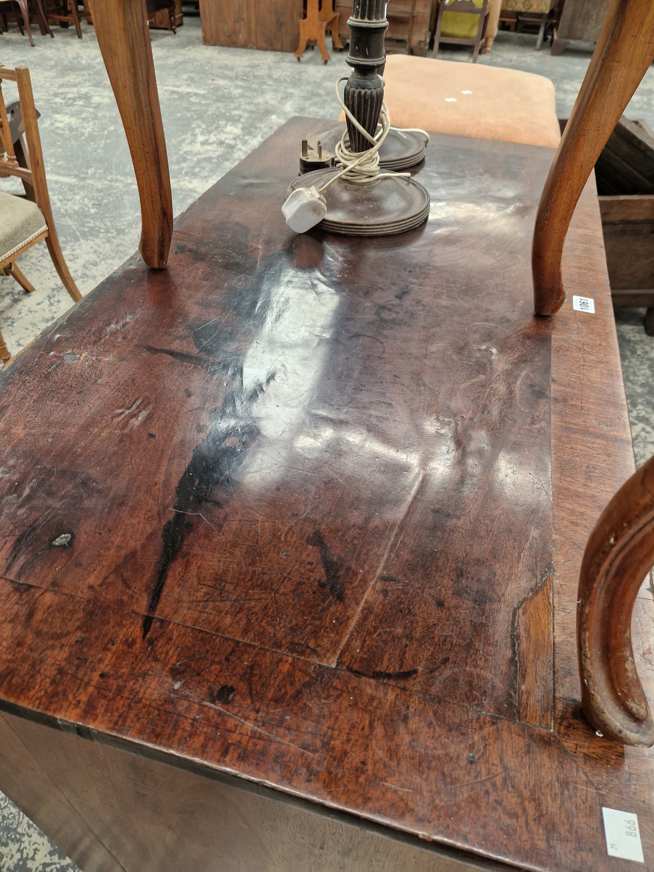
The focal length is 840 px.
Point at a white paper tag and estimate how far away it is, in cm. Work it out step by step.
Position in the image: (623, 835)
Edge pixels: (610, 809), (636, 863)
Span in pixels = √((636 − 610)² + (863 − 809)²) = 60 px
True span ≈ 4.5 cm
Distance from the camera = focal length × true span ÷ span in pixels = 840 × 4.5 ÷ 60 = 63.0 cm
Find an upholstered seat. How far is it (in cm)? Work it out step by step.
Position in the image: (471, 100)
Edge pixels: (387, 85), (555, 116)
Span in pixels = √((555 − 387)² + (116 − 85)²) = 171 px
True span ≈ 38.0 cm
Distance from the camera = focal length × true span ÷ span in pixels = 840 × 38.0 ÷ 171 = 186.7 cm
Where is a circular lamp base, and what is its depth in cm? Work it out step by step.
Position in the image: (369, 204)
Edge pixels: (289, 192), (428, 213)
Span in pixels = √((428 − 289)² + (213 − 192)²) = 141 px
True span ≈ 19.3 cm
Distance from the camera = focal length × true span ÷ span in pixels = 840 × 19.3 ÷ 141 = 115.0 cm
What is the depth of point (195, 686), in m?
0.68
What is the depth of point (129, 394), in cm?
88.8
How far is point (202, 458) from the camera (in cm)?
83.0
